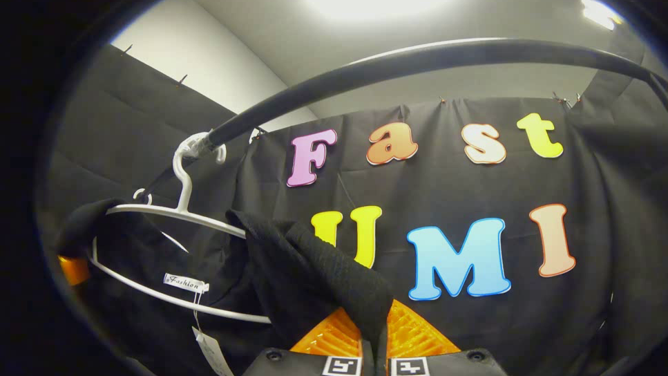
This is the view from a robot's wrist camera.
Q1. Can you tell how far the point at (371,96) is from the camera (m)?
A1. 2.146 m

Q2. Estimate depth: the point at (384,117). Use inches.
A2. 39.5 in

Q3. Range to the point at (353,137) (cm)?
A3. 101.1 cm

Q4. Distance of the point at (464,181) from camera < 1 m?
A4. Yes

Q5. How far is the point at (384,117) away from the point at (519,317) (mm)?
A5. 1101 mm

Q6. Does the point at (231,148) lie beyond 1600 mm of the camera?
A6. No

